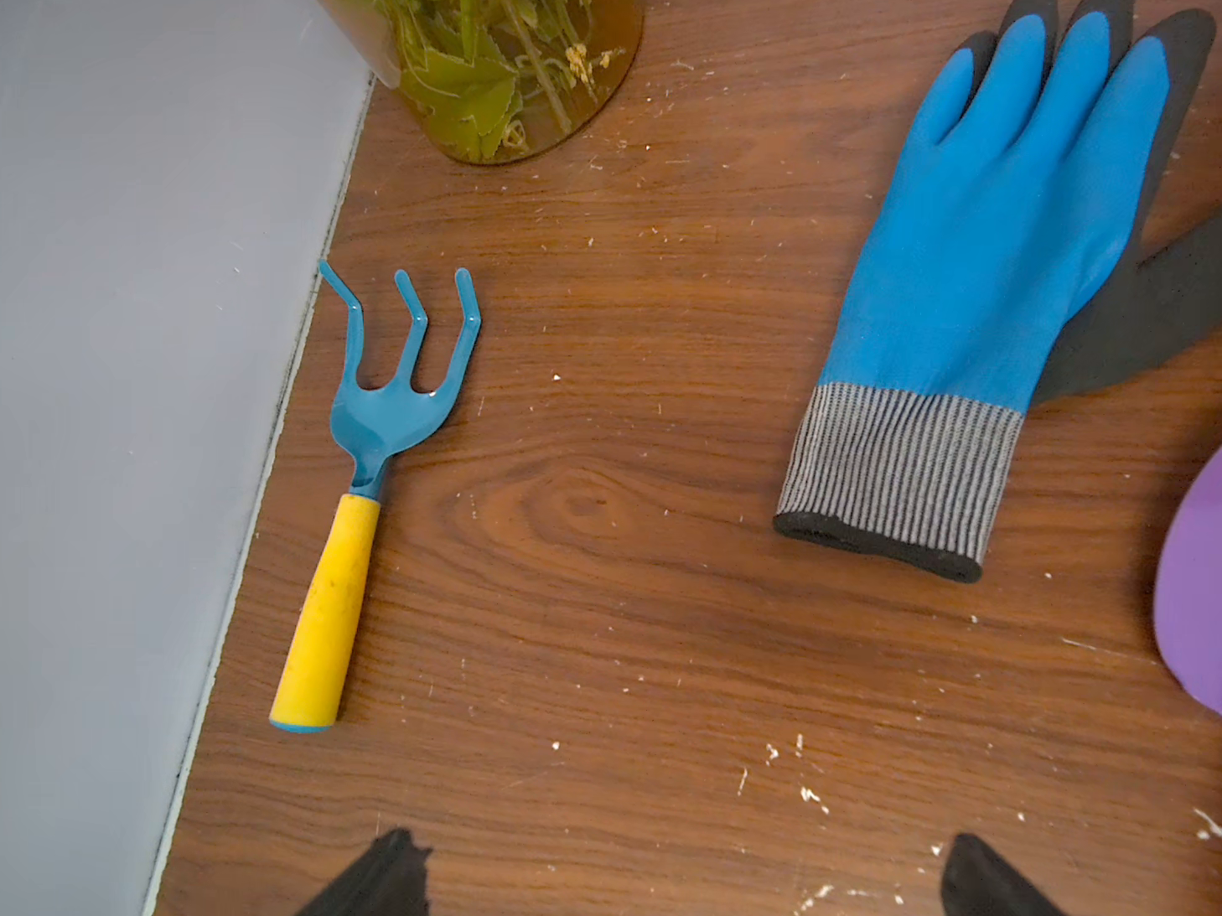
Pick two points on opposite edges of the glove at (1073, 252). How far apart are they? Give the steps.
Real size ≈ 22.3 cm
Edges: (943, 578), (1166, 19)
Size in pixels = √((1166 - 943)² + (578 - 19)²) = 602 px
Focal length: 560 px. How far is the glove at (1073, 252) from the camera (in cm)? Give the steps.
Depth = focal length · real size / size in pixels = 560 · 22.3 / 602 = 20.7 cm
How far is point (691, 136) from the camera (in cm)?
29.5
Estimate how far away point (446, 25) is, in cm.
26.8
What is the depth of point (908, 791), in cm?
20.4
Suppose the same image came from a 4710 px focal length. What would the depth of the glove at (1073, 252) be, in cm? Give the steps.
Depth = focal length · real size / size in pixels = 4710 · 22.3 / 602 = 174.5 cm
